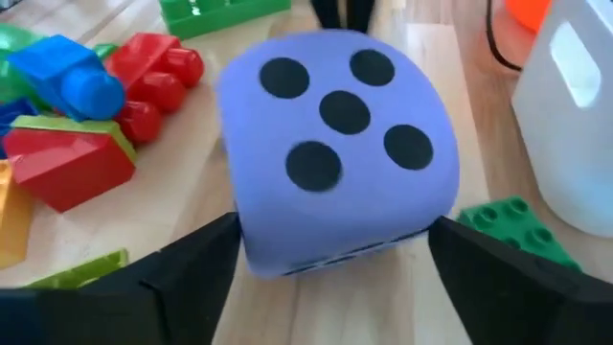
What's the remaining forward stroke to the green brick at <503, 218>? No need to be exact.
Around 36 millimetres.
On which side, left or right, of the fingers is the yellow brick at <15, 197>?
Left.
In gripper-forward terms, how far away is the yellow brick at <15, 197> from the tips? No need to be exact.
Around 63 millimetres.
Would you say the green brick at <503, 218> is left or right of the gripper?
Right.
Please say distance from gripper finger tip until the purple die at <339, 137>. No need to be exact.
Around 32 millimetres.
